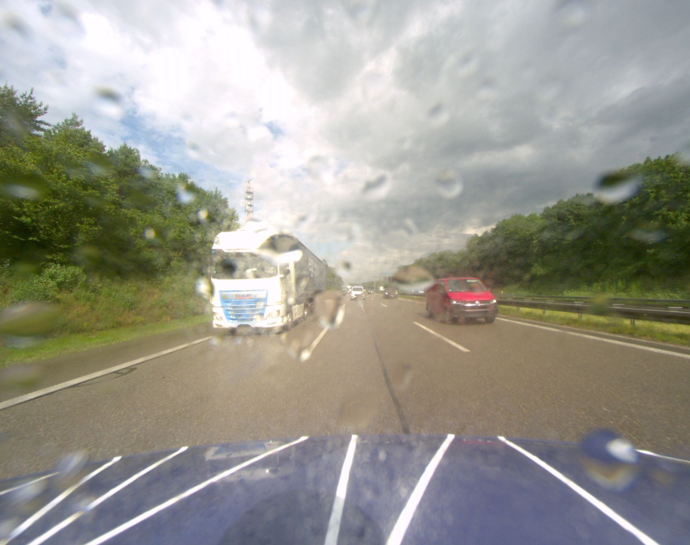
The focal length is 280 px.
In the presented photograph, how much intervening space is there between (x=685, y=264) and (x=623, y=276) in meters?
5.58

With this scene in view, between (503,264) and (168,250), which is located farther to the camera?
(503,264)

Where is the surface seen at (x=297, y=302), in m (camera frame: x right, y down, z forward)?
(-2.07, 1.37, 12.63)

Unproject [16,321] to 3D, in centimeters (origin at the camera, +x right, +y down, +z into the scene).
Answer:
(-1163, 178, 1045)

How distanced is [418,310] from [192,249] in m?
21.3

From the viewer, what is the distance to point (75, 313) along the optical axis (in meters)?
12.6

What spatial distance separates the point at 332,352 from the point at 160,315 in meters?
14.1

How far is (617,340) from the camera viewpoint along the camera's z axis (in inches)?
290

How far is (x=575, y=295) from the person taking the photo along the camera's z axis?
35.2 meters

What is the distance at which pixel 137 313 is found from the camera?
15.8m

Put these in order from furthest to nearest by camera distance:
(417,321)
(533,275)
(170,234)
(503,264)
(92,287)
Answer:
(503,264) > (533,275) > (170,234) > (92,287) > (417,321)

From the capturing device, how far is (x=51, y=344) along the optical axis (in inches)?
416

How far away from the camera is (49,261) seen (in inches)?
671

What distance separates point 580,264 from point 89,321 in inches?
2182

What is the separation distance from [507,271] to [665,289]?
3740cm

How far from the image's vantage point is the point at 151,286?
19.8 metres

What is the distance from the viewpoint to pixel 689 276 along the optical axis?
2839cm

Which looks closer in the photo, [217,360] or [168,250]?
[217,360]

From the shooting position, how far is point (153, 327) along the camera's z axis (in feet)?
51.3

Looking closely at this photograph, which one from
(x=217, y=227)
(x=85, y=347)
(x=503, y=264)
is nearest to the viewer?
(x=85, y=347)

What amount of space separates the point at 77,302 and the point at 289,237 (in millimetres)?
10526

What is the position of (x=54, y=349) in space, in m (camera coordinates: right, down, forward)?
(-10.17, 2.75, 10.22)
